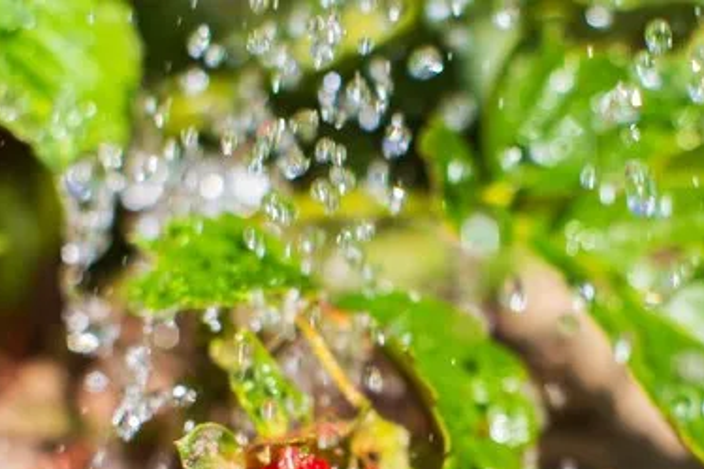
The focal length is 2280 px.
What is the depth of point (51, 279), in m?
0.424
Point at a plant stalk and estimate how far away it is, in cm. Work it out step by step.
Pixel: (332, 364)
Endpoints: (298, 317), (364, 411)
Apparent size = √((364 − 298)² + (411 − 317)²) = 115 px
Actual size ≈ 1.7 cm
Distance = focal length × actual size ÷ apparent size = 2280 × 1.7 ÷ 115 = 33.7 cm
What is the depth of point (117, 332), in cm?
41.8
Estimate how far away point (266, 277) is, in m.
0.340
